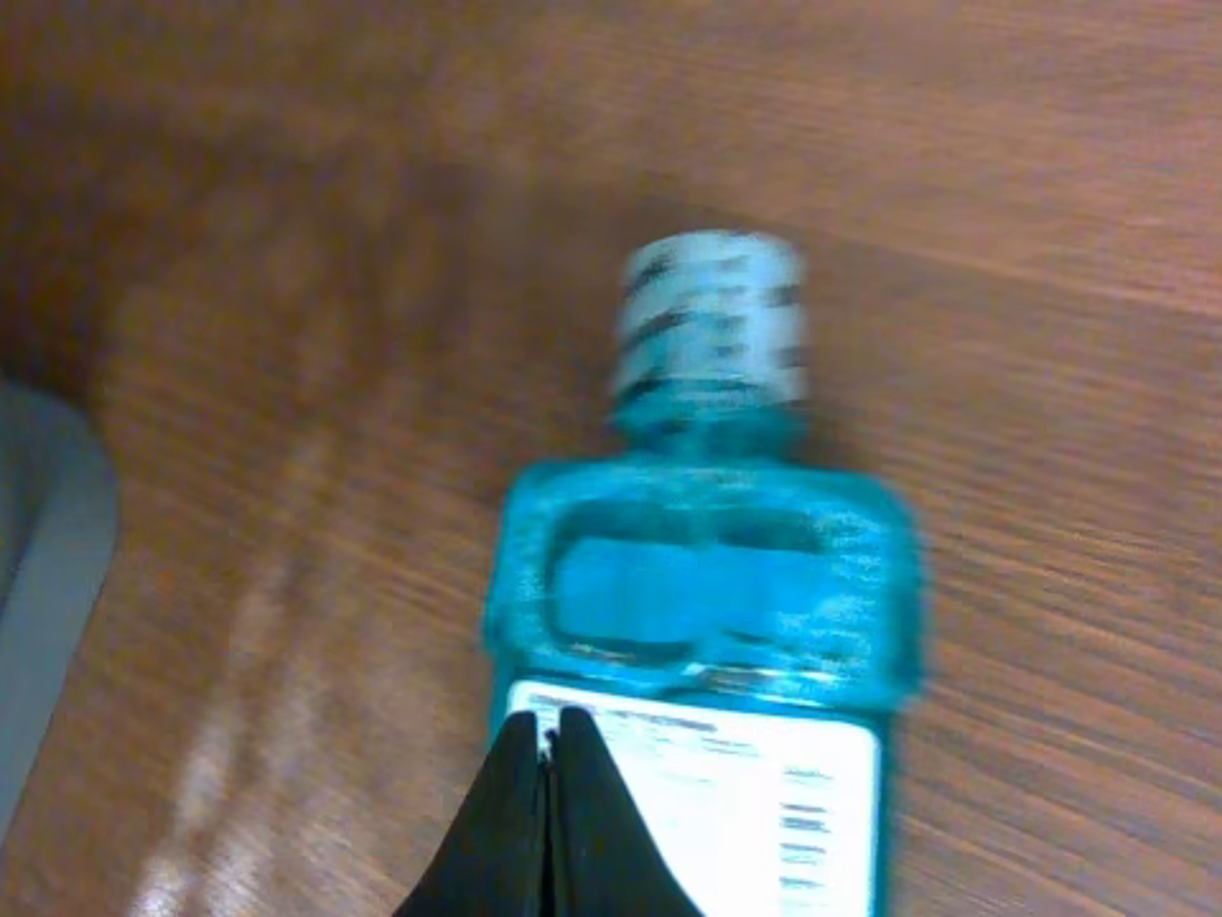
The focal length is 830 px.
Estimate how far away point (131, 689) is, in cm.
20.9
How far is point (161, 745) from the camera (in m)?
0.20
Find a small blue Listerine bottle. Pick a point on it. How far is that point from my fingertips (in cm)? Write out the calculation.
Where the fingertips would meet: pixel (548, 752), depth ≈ 9.5 cm
Small blue Listerine bottle: pixel (703, 597), depth ≈ 12.9 cm
Ahead = object depth - fingertip depth = 12.9 - 9.5 = 3.4 cm
Right of the fingertips ≈ 2.4 cm
Down from the fingertips ≈ -1.2 cm
Total distance = √(ahead² + right² + down²) = √(3.4² + 2.4² + (-1.2)²) = 4.3 cm
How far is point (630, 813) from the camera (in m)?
0.07
